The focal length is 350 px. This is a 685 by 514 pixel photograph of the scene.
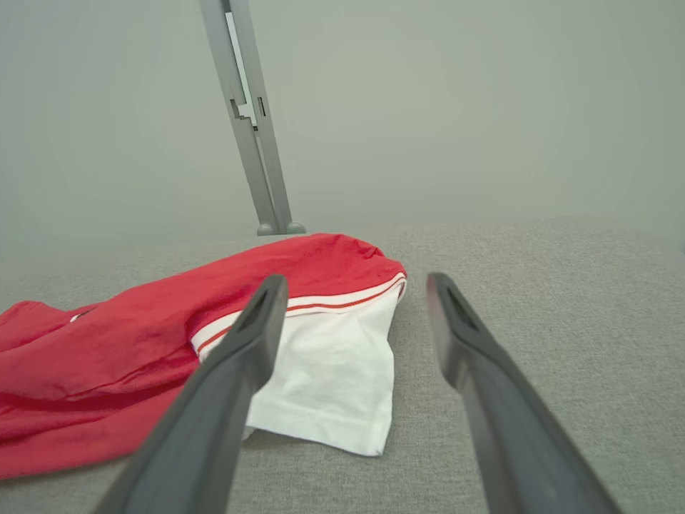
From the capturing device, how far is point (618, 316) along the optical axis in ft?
0.918

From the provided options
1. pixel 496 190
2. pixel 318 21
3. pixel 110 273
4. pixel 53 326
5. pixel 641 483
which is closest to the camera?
pixel 641 483

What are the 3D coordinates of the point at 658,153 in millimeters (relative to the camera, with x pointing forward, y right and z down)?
(681, 634, -208)

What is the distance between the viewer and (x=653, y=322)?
272 millimetres

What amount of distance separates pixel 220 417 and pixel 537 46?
751 mm

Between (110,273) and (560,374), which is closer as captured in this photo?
(560,374)

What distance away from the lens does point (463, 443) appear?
207 mm

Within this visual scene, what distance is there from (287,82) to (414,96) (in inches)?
9.23

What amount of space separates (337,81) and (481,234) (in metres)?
0.404

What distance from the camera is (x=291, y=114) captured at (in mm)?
669

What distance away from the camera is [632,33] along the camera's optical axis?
57.7 cm

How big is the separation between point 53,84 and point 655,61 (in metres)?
1.114

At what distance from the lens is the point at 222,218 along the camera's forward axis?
2.601 feet

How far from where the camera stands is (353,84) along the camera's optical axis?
63.7cm

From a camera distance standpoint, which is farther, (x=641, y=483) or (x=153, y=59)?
(x=153, y=59)

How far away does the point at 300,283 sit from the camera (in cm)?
27.1

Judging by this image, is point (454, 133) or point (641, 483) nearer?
point (641, 483)

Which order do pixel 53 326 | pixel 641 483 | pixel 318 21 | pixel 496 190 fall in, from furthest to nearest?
pixel 496 190
pixel 318 21
pixel 53 326
pixel 641 483

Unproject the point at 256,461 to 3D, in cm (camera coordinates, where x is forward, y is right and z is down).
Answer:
(21.0, -5.1, 12.3)

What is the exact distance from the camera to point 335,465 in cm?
20.4

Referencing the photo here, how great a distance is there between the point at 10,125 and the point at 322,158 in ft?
2.122

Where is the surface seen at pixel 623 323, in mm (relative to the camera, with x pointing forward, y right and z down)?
(274, 224, 53)

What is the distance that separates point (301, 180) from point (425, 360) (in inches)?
21.82
